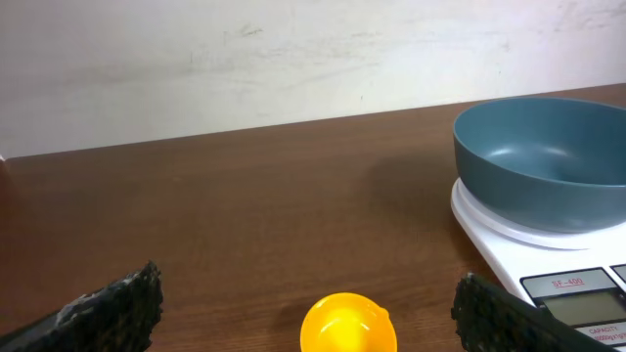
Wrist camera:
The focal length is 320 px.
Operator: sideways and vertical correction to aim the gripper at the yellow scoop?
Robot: right by 2.5 centimetres; down by 13.1 centimetres
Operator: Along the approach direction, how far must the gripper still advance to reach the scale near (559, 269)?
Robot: 12.3 centimetres
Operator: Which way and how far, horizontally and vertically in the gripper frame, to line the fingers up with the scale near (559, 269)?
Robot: right by 19.8 centimetres; down by 10.5 centimetres
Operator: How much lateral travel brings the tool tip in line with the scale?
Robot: right by 19.8 centimetres
